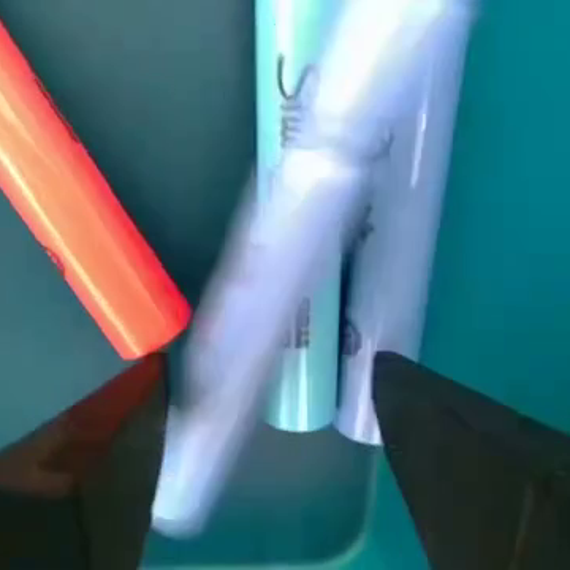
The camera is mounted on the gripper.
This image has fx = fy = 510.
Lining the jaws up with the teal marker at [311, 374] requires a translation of 0.007 metres to the right and 0.000 metres up.
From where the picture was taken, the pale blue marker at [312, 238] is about 0.097 metres away.
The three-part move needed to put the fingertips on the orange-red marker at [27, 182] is 0.047 metres to the left, 0.042 metres up and 0.002 metres back.
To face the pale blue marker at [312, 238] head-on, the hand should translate 0.006 metres to the right and 0.031 metres up.
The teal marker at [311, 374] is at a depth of 0.111 metres.
